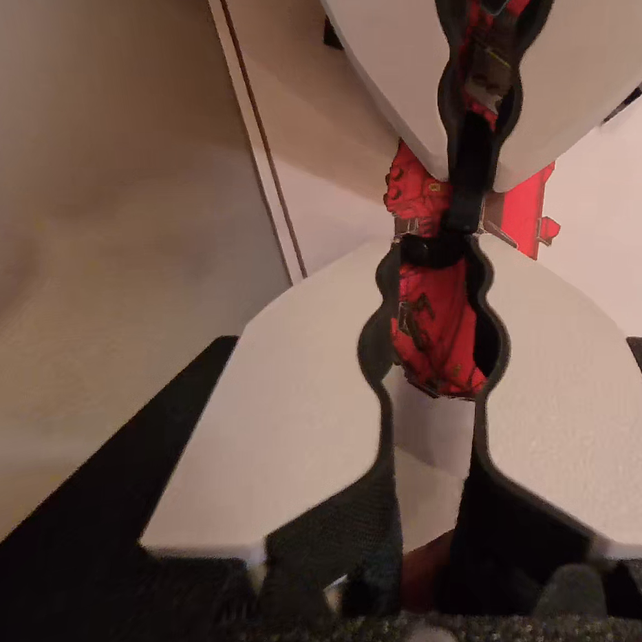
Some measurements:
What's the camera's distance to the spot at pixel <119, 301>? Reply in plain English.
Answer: The spot at pixel <119, 301> lies at roughly 163mm from the camera.
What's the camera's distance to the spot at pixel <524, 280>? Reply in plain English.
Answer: The spot at pixel <524, 280> lies at roughly 103mm from the camera.
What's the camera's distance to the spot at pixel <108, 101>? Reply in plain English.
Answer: The spot at pixel <108, 101> lies at roughly 157mm from the camera.
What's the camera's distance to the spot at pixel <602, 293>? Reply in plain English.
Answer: The spot at pixel <602, 293> lies at roughly 135mm from the camera.
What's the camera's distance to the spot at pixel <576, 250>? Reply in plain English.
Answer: The spot at pixel <576, 250> lies at roughly 136mm from the camera.
